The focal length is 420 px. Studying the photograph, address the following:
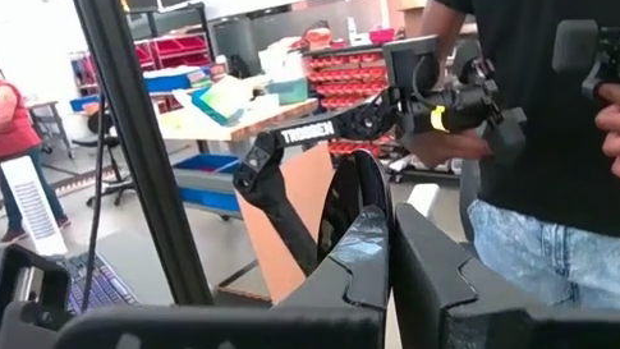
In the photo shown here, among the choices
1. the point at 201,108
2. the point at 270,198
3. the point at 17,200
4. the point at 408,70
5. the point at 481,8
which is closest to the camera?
the point at 408,70

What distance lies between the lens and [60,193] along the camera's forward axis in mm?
4493

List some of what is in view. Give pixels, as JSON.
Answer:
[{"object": "black shirt", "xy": [573, 76]}]

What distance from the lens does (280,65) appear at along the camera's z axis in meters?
3.50

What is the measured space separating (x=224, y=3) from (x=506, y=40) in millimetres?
5279

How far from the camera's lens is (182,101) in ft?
9.26

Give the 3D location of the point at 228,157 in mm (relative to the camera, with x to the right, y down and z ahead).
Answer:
(-565, -119, 2954)

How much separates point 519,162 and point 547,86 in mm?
145

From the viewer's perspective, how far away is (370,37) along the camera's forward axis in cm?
335.9

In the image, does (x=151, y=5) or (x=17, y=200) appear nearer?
(x=17, y=200)

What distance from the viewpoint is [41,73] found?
4.92m

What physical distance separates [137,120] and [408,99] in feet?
1.07

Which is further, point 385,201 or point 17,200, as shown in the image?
point 17,200

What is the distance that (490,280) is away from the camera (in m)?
0.06

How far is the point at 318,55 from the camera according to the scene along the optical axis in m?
3.51

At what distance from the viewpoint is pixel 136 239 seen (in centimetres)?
130.2

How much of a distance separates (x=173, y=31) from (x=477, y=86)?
5.26 meters

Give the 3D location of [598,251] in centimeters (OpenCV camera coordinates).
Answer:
(45.7, 12.2, 61.9)
